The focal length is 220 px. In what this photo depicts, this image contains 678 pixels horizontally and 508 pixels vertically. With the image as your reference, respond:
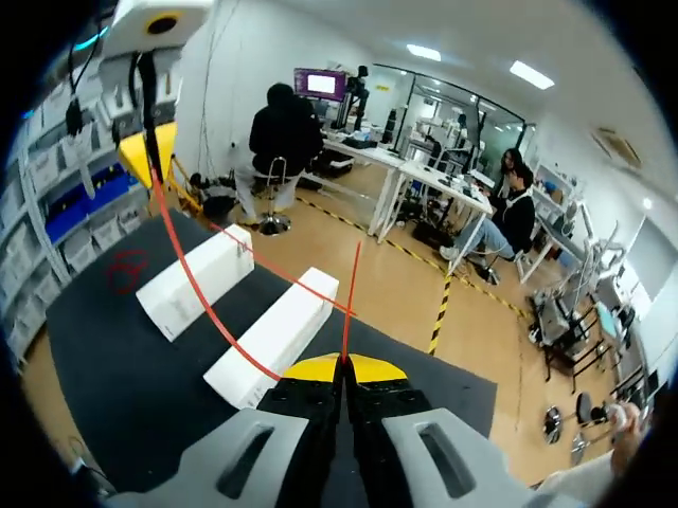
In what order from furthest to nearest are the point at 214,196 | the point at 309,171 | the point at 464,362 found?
the point at 309,171 → the point at 214,196 → the point at 464,362

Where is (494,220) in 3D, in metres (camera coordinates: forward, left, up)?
(1.771, -1.430, 0.367)

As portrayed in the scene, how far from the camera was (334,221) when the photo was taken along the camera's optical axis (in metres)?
2.167

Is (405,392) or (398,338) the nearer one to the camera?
(405,392)

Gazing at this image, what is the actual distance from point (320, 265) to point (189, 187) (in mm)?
1716

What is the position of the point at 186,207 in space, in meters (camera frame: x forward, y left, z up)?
(1.573, 1.384, 0.449)

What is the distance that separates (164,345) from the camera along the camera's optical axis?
1.046ft

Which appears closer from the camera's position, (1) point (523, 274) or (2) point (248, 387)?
(2) point (248, 387)

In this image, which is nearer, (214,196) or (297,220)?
(214,196)

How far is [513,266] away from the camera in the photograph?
2.350 m

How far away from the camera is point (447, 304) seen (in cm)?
163.8

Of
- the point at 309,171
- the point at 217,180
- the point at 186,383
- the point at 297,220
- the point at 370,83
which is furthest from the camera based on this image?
the point at 370,83

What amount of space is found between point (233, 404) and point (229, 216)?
1.858 m

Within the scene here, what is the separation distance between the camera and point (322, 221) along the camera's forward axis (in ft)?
6.979

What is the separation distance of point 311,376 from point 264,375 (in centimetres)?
23.7

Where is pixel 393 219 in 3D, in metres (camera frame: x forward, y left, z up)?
(2.296, -0.516, 0.415)

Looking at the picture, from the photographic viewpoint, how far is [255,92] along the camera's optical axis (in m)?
2.130

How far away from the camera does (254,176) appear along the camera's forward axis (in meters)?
1.525

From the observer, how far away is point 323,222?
6.950ft

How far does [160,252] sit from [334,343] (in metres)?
0.542

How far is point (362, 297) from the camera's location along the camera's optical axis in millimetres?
1535

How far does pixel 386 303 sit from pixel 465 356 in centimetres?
71.3

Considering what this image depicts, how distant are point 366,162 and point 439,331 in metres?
3.187
